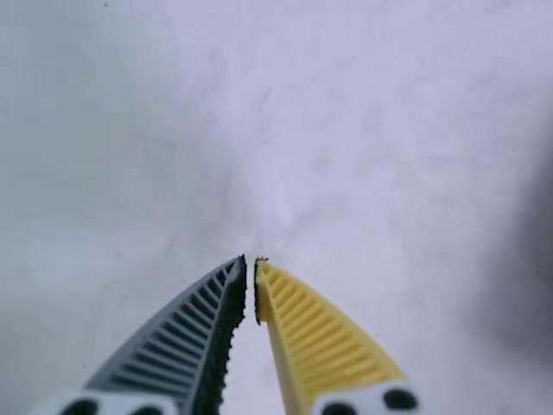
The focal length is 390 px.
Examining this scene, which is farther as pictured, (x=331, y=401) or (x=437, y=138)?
(x=437, y=138)

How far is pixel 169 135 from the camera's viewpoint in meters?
0.151

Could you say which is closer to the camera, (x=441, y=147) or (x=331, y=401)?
(x=331, y=401)

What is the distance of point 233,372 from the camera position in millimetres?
153

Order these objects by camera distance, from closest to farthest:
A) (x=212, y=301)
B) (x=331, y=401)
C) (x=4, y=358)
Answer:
(x=331, y=401) → (x=212, y=301) → (x=4, y=358)

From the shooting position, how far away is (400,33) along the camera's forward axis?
158mm

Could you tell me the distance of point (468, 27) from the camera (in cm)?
16.0

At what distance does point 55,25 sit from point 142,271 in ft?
0.327

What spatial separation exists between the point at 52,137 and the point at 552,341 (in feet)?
0.708

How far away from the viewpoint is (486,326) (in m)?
0.159

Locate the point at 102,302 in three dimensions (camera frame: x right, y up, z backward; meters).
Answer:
(-0.067, -0.036, -0.151)

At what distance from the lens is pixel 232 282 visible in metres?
0.118

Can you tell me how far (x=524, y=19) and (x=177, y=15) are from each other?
0.466 ft

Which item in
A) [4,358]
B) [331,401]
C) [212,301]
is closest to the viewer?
[331,401]

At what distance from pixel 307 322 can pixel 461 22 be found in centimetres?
13.8

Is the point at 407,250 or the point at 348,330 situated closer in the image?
the point at 348,330

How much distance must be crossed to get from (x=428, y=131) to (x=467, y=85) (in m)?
0.025

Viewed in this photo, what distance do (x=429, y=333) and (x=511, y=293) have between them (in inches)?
1.49

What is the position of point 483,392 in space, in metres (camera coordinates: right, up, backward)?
(0.083, -0.075, -0.159)

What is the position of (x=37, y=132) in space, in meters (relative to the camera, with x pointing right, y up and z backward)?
(-0.091, 0.029, -0.149)

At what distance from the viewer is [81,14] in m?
0.150

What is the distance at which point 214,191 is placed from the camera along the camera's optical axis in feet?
0.500

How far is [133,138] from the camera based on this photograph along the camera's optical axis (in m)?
0.150
